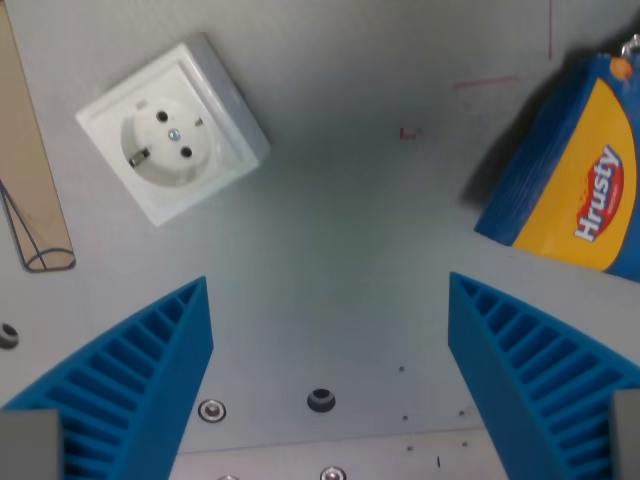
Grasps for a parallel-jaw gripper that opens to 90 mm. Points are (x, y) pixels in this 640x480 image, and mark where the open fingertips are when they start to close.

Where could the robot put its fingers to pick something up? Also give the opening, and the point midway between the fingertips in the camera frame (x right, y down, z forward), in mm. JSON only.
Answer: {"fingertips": [[114, 55], [244, 195]], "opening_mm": 90, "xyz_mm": [-70, -58, 301]}

